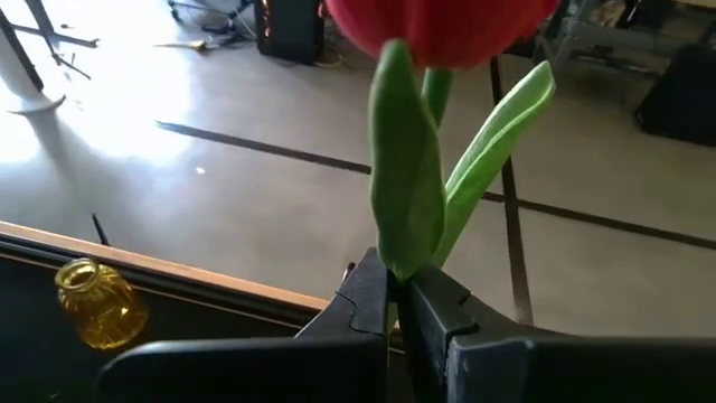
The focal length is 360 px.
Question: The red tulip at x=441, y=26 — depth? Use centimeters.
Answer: Somewhere near 7.4 cm.

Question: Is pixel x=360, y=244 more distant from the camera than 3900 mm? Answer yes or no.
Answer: no

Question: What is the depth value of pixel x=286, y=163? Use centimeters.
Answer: About 199.3 cm from the camera.

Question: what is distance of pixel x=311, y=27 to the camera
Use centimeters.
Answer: The camera is 263.8 cm from pixel x=311, y=27.

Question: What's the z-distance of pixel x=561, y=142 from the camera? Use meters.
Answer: Depth: 2.496 m.

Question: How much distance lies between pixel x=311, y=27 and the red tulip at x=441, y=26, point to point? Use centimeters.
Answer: About 287.6 cm, straight-line.

